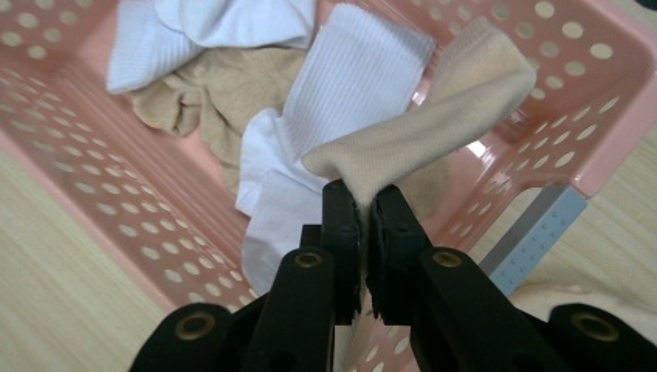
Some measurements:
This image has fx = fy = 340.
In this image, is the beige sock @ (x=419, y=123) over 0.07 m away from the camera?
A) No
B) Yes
B
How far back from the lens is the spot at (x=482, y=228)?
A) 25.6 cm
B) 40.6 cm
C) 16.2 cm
C
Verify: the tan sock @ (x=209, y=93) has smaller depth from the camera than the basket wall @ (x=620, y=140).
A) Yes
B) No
B
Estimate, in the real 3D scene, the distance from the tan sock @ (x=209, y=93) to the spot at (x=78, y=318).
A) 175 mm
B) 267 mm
A
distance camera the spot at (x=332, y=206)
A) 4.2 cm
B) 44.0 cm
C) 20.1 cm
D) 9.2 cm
D
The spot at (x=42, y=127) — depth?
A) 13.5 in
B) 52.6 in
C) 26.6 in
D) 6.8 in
D
